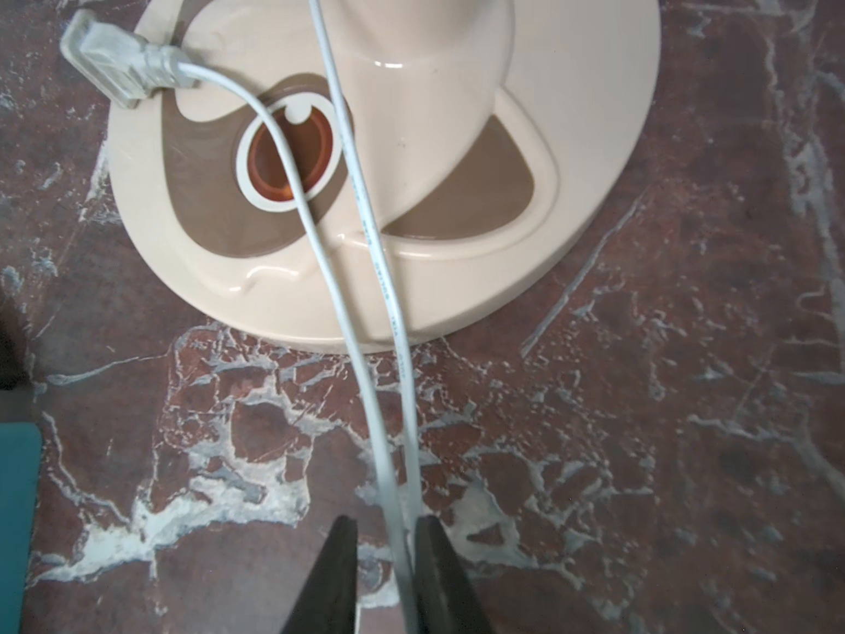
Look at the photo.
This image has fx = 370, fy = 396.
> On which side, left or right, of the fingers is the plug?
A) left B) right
A) left
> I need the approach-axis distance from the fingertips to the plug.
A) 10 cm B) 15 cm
A) 10 cm
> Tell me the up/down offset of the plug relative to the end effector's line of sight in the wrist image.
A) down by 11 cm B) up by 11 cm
B) up by 11 cm
